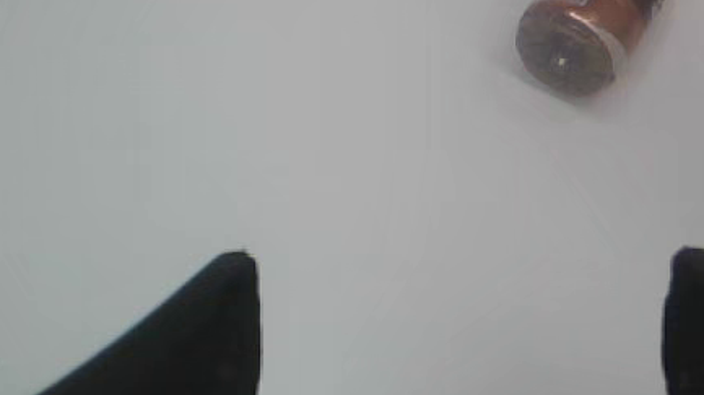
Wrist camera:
**Question:** Still short of the coffee bottle after the jaws advance 70 cm straight ahead? Return a boolean.
**Answer:** false

**Question:** The coffee bottle, left of the hand or right of it?
**Answer:** right

